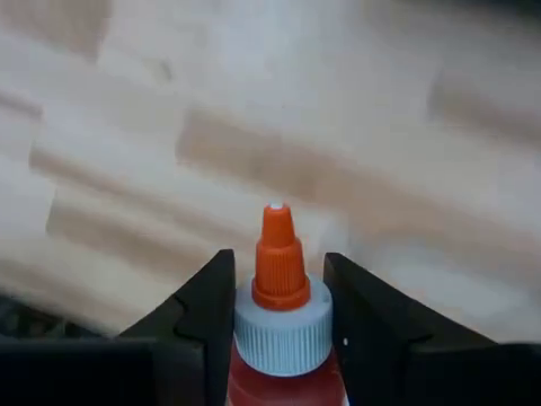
Query: Tell me the distance from the camera to the spot at (268, 296). Roughly is fine. Tell me briefly.
Result: 4 inches from the camera.
Query: Tell me the distance from the camera to the spot at (487, 111). Roughly is fine. Tell me briefly.
Result: 10 inches from the camera.
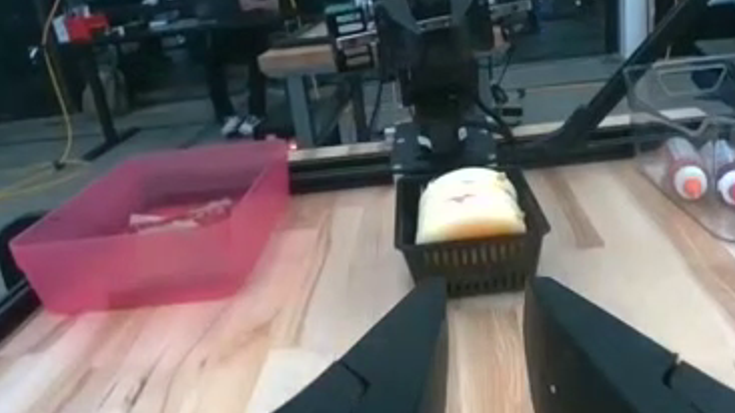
Query: Tell me the distance from the camera to the spot at (479, 179). Roughly is fine. Tell me briefly.
Result: 20 inches from the camera.
Query: Tell me the distance from the camera to the spot at (583, 63). Roughly is fine. Tell me briefly.
Result: 185 inches from the camera.
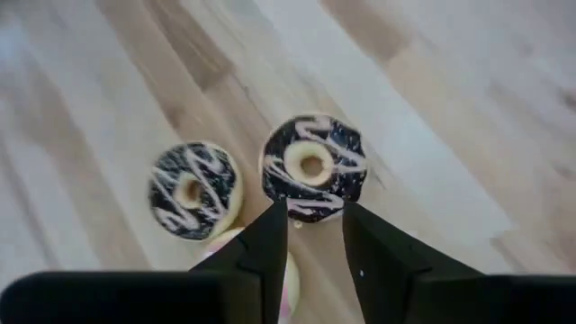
Query: Tell me the distance from the camera to the spot at (529, 251). Roughly is fine. Tell me briefly.
Result: 8 inches from the camera.
Query: Tell me the distance from the camera to the spot at (509, 230). Roughly is fine. Tell me briefly.
Result: 8 inches from the camera.
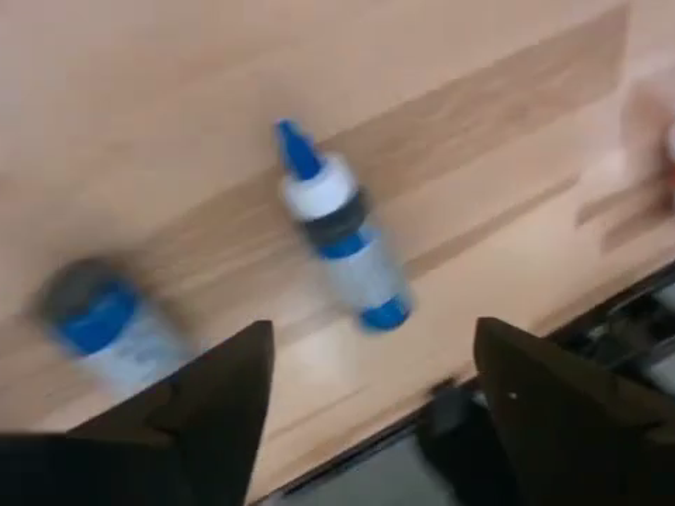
Query: Tell me the distance from the camera to the spot at (166, 41). Roughly is fine. Tell me briefly.
Result: 6 inches from the camera.
Query: Tell me the distance from the camera to the spot at (481, 51). Roughly is fine. Tell me briefly.
Result: 8 inches from the camera.
